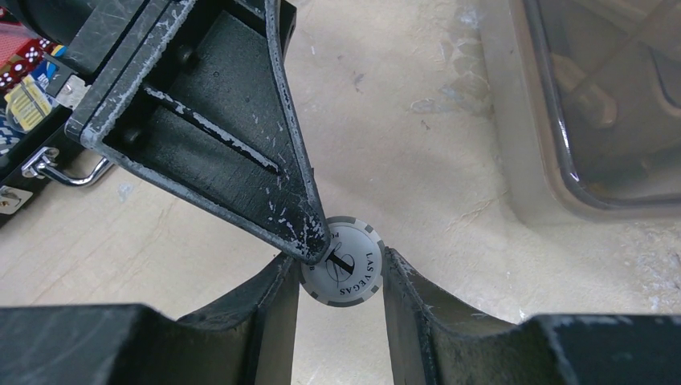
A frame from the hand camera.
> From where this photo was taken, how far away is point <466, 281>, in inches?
I'd say 9.8 inches.
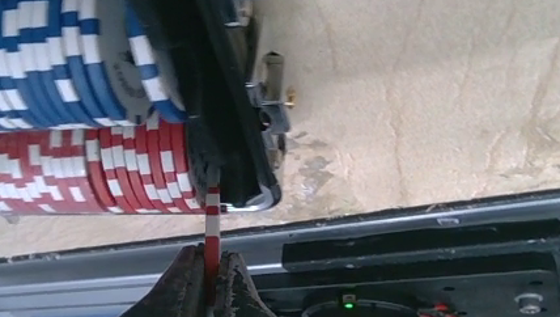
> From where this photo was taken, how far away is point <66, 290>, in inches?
I'd say 15.0 inches.
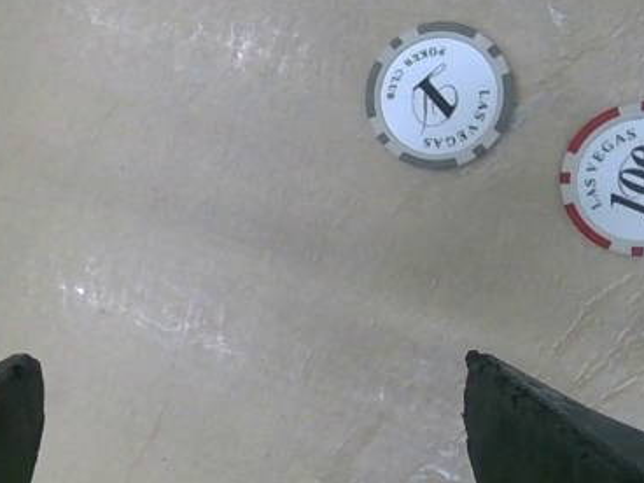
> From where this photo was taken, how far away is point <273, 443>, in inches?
I'd say 9.6 inches.
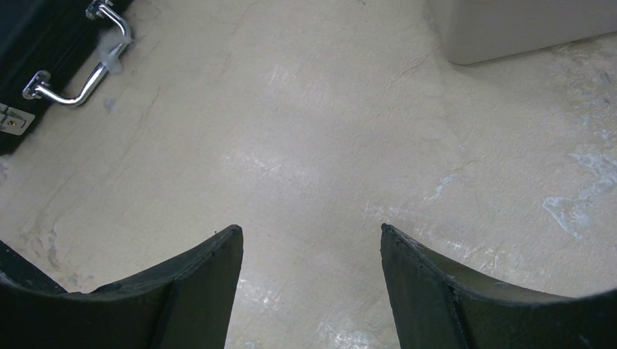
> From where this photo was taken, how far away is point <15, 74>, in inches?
I'd say 11.9 inches.
